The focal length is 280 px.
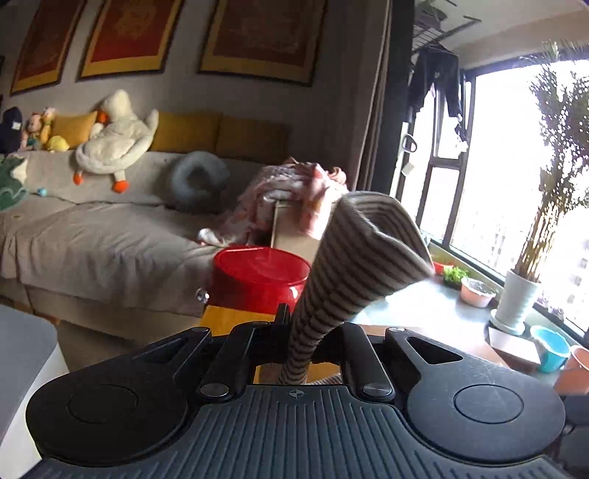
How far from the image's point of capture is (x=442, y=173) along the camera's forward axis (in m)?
3.027

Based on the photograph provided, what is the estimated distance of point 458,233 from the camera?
2.708m

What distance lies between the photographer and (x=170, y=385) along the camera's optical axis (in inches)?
2.44

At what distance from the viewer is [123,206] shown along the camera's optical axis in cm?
113.6

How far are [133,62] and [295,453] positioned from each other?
2.000 metres

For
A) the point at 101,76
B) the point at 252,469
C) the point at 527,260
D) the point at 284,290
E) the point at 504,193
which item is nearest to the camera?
the point at 252,469

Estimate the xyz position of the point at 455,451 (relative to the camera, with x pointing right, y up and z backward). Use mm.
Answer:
(34, -44, -38)

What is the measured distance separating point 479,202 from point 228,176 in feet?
8.230

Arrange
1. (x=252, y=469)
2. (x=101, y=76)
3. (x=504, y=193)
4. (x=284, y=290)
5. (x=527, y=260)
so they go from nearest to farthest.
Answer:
(x=252, y=469) < (x=284, y=290) < (x=101, y=76) < (x=527, y=260) < (x=504, y=193)

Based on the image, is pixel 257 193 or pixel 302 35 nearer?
pixel 257 193

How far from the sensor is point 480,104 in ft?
7.354

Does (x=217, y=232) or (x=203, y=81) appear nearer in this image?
(x=217, y=232)

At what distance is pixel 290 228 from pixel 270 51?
124.3 cm

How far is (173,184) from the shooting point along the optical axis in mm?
1207

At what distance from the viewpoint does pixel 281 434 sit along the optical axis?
0.050 metres

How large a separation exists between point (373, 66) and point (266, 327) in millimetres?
1102

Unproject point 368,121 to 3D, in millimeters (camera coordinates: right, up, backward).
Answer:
(273, 453, -933)

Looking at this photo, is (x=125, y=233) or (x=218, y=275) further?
(x=125, y=233)

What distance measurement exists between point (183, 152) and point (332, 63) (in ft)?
3.415

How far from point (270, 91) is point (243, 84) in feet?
0.559

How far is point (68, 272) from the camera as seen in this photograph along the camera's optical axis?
742mm

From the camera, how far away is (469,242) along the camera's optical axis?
253.0cm

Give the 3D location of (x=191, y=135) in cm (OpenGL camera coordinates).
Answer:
(-58.3, 60.6, -138.8)
